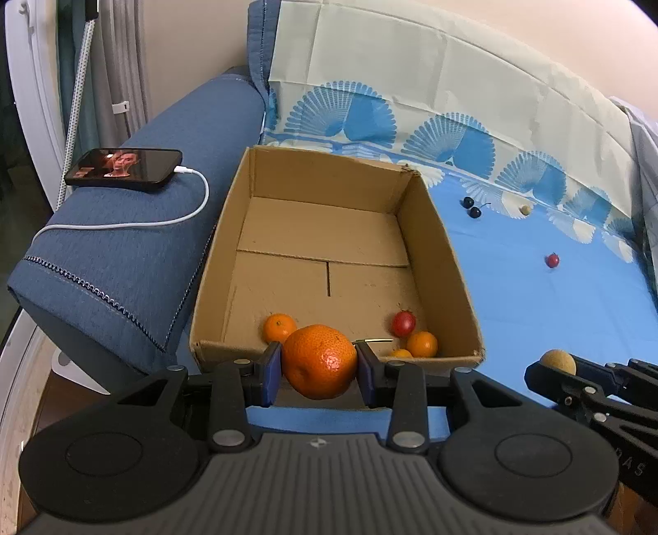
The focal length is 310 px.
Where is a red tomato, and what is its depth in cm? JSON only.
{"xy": [404, 323], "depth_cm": 37.4}
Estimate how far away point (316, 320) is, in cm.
39.0
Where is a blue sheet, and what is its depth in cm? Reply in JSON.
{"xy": [534, 304], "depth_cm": 49.7}
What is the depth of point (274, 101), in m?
0.65
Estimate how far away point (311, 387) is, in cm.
12.5
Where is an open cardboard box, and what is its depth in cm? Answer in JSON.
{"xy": [431, 230], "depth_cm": 41.7}
